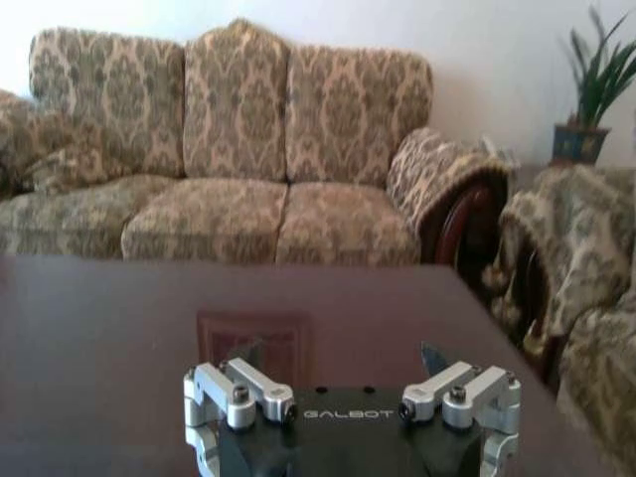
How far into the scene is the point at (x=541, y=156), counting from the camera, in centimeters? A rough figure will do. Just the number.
206

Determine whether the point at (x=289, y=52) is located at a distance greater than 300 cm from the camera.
No.

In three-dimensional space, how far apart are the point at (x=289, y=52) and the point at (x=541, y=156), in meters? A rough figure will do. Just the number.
1.65

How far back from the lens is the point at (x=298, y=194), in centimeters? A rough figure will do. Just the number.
151

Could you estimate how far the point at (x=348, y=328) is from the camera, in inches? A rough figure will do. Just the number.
25

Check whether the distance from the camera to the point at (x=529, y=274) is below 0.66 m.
No.

